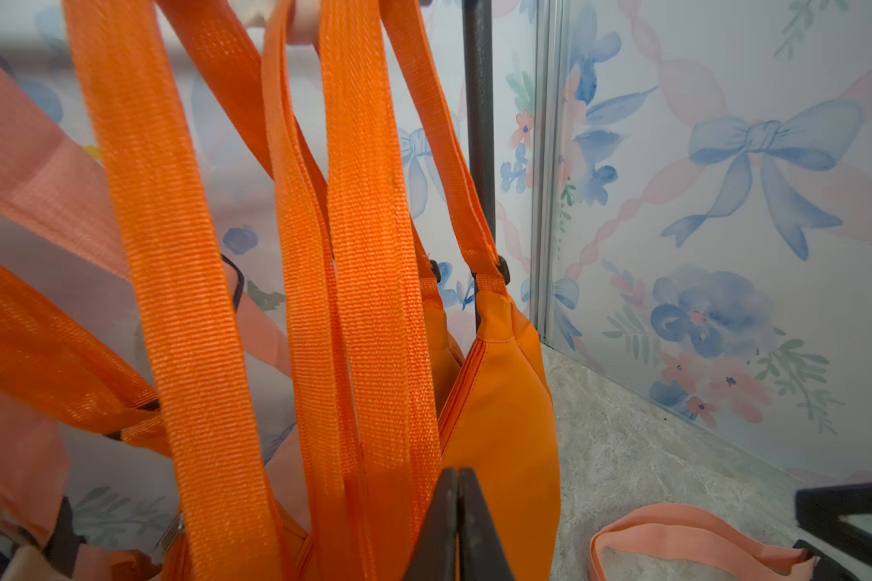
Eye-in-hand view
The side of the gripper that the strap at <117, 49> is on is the left.
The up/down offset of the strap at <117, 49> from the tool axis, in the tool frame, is 103 mm up.
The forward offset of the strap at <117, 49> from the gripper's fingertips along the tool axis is 36 mm.
